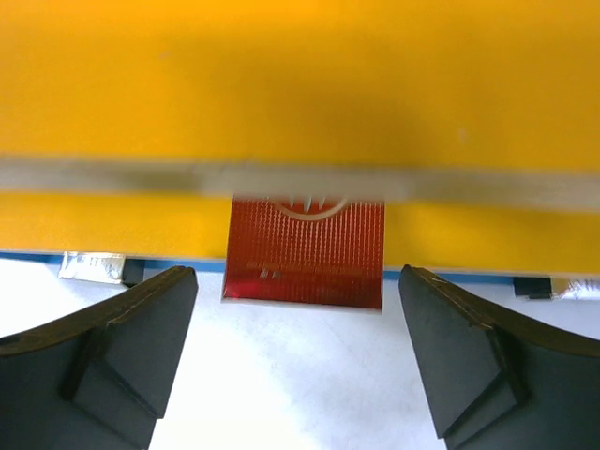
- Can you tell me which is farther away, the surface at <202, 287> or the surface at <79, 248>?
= surface at <202, 287>
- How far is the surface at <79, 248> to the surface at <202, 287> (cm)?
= 14.4
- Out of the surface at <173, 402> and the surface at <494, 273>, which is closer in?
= surface at <494, 273>
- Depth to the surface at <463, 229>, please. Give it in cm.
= 16.5
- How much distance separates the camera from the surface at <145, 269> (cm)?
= 29.9
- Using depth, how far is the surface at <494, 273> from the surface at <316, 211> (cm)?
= 9.4
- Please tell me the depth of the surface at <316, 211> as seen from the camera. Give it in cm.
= 13.2
